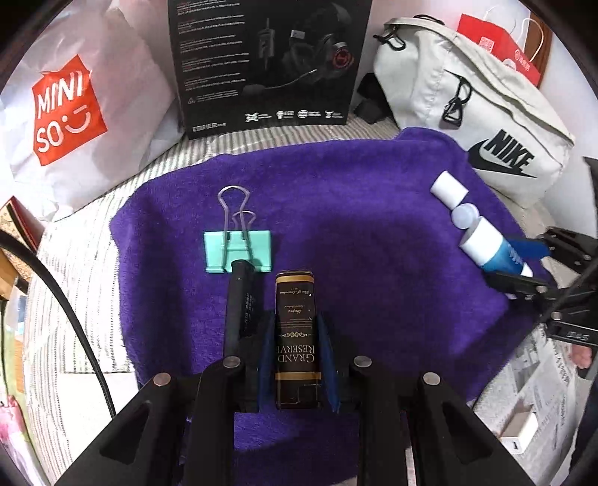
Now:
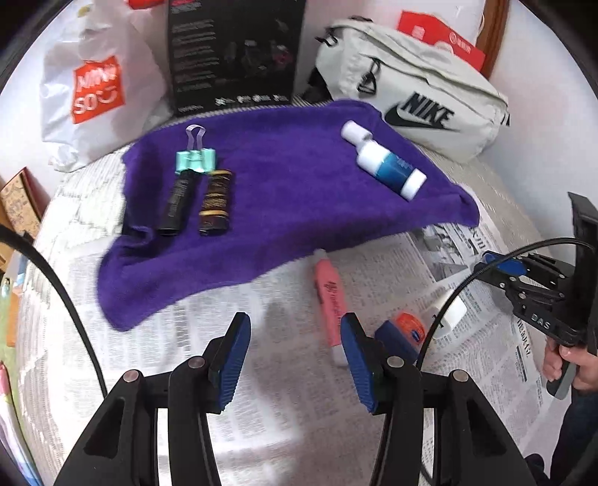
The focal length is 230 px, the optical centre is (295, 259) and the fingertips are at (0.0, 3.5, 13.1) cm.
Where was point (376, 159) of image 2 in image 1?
[488, 248]
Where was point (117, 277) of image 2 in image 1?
out of view
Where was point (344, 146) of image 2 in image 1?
[434, 206]
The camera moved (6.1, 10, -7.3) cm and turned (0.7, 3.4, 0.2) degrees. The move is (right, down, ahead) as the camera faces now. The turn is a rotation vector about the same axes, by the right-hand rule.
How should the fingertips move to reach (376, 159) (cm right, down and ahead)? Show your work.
Same point in image 1: (488, 248)
Lens distortion: too large to triangulate
Estimated depth ≈ 22.1 cm
Right of the camera ≈ 8.7 cm
Down from the camera ≈ -10.9 cm
Offset = (right, down, depth) − fingertips = (8.7, -10.9, 22.1) − (0.0, 3.5, 13.1) = (8.7, -14.4, 9.0) cm
Is that point where the fingertips would close? no
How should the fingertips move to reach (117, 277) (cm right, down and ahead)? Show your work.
Same point in image 1: out of view, so can't triangulate
Estimated depth ≈ 11.7 cm
Right of the camera ≈ -11.7 cm
Down from the camera ≈ 1.2 cm
Offset = (right, down, depth) − fingertips = (-11.7, 1.2, 11.7) − (0.0, 3.5, 13.1) = (-11.7, -2.3, -1.4) cm
Is that point where the fingertips would close? no
